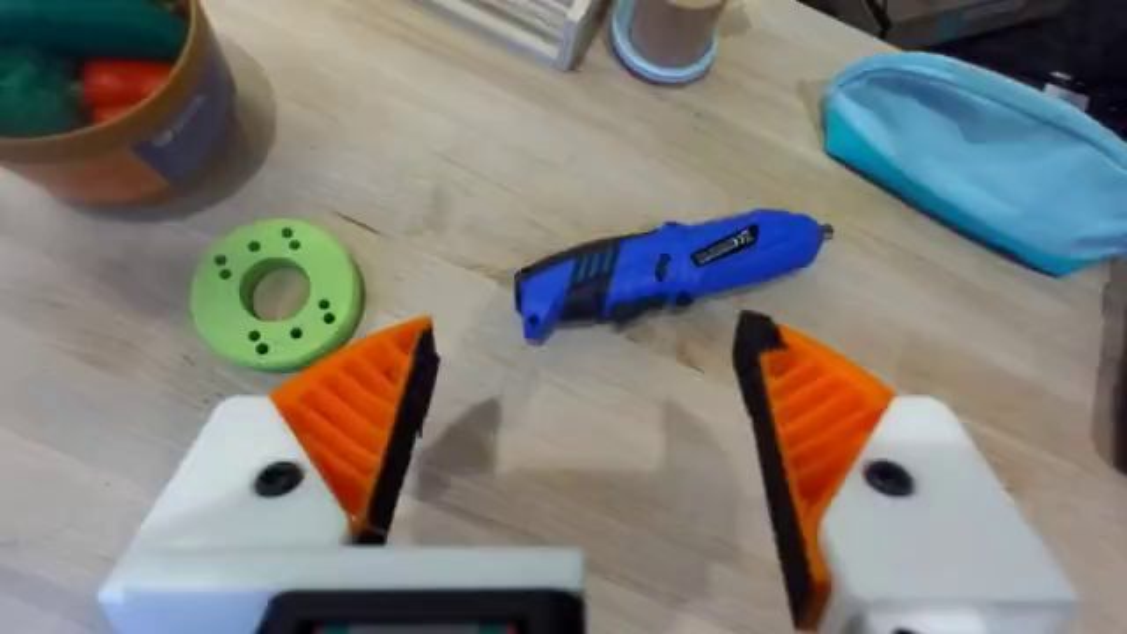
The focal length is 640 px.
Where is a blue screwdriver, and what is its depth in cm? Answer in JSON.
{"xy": [670, 273], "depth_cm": 38.0}
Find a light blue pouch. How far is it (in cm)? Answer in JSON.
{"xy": [987, 143], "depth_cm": 42.3}
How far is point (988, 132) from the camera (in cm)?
41.7
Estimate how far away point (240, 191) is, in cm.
39.4
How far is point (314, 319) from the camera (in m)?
0.36
